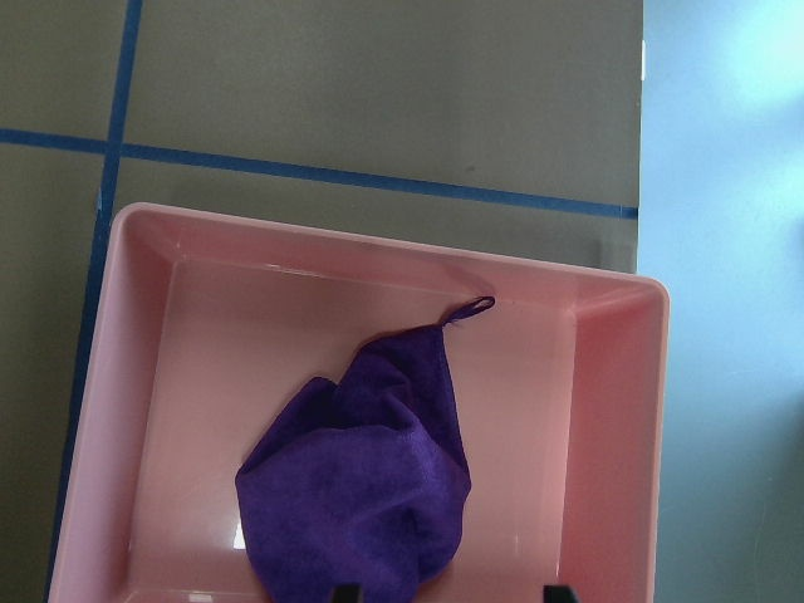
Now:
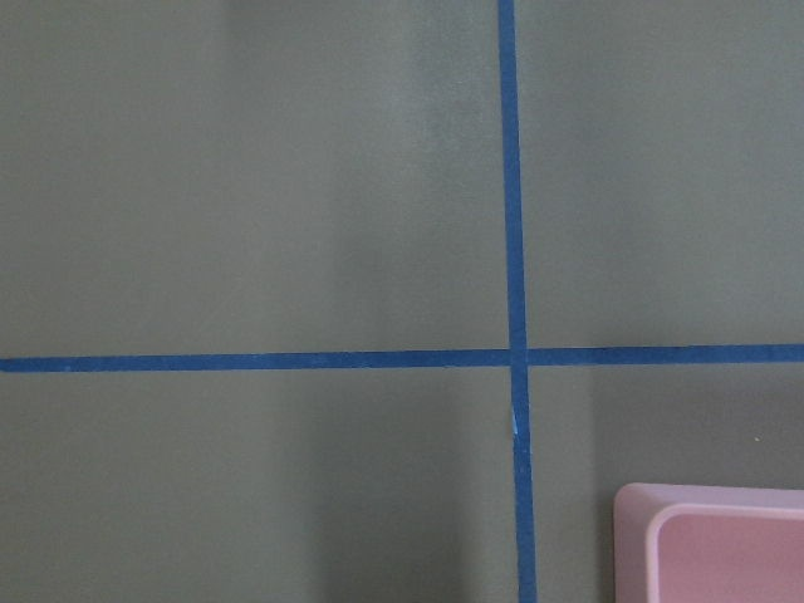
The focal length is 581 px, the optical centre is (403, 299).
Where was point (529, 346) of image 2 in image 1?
[123, 141]
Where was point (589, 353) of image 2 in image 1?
[173, 154]
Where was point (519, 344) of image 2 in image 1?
[116, 139]
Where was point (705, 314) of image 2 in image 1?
[269, 138]
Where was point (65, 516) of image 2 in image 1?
out of view
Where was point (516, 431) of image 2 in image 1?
[101, 207]
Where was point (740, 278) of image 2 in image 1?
[299, 116]
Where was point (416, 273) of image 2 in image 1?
[33, 66]
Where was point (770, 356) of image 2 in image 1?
[311, 176]
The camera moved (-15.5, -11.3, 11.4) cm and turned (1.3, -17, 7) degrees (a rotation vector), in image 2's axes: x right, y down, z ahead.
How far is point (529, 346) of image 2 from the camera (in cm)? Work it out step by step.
Same point in image 1: (123, 141)
Lens distortion: small
Without the rotation = (123, 141) rotated by (-1.3, 17, -7) degrees = (300, 191)
Shift in x = 300 - 529 = -229 px
Pixels from centre = 300 - 403 = -103 px
Depth = (focal length * move right - pixels from centre * move ahead) / shift = (581 * (-15.5) - (-103) * 11.4) / (-229) = (-9005.5 - (-1174.2)) / (-229) = -7831.3 / (-229) = 34.2 cm
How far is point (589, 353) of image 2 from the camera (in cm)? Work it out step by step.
Same point in image 1: (173, 154)
Lens distortion: small
Without the rotation = (173, 154) rotated by (-1.3, 17, -7) degrees = (343, 194)
Shift in x = 343 - 589 = -246 px
Pixels from centre = 343 - 403 = -60 px
Depth = (focal length * move right - pixels from centre * move ahead) / shift = (581 * (-15.5) - (-60) * 11.4) / (-246) = (-9005.5 - (-684)) / (-246) = -8321.5 / (-246) = 33.8 cm
